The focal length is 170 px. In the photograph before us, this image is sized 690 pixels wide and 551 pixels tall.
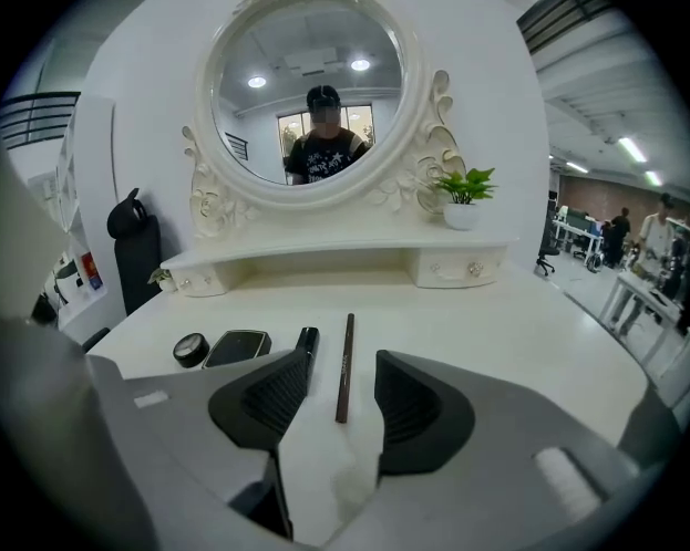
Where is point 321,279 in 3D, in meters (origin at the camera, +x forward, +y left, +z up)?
(0.339, 0.048, -0.008)

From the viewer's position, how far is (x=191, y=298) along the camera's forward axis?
31.0cm

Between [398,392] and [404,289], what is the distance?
217 millimetres

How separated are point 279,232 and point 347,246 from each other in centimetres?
19.8

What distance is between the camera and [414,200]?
0.991 feet

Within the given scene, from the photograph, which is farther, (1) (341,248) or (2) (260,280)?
(2) (260,280)

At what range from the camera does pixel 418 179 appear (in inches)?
10.96

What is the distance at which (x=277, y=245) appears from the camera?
0.27 metres

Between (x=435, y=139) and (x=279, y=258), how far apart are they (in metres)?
0.42

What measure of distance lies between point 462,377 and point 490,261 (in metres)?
0.26

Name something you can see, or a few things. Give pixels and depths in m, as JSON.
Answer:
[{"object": "pencil", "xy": [343, 368], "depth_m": 0.154}]

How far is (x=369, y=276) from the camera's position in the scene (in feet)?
1.08

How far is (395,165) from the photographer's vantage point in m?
0.27

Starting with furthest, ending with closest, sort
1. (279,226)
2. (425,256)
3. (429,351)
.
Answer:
(279,226) > (425,256) > (429,351)

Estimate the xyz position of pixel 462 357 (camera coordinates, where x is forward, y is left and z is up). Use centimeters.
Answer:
(14.7, -12.4, -8.8)

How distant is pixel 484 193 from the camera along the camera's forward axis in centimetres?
21.2

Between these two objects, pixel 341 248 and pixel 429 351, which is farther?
pixel 341 248

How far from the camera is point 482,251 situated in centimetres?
21.9
